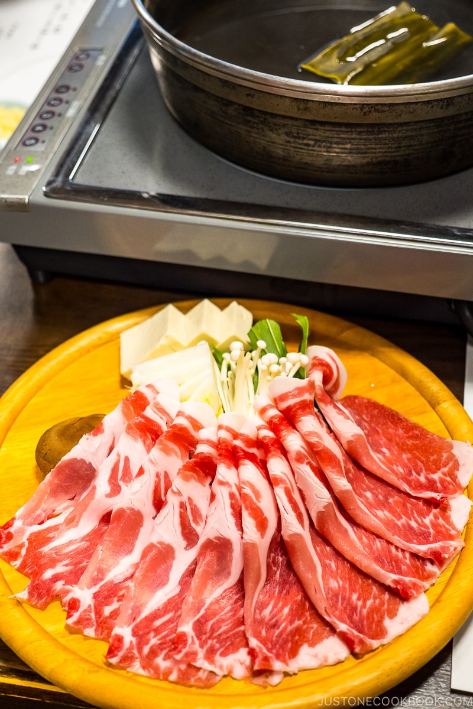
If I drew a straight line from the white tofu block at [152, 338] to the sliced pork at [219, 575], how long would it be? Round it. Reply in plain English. The distance of the white tofu block at [152, 338] from the sliced pork at [219, 575] is about 7 inches.
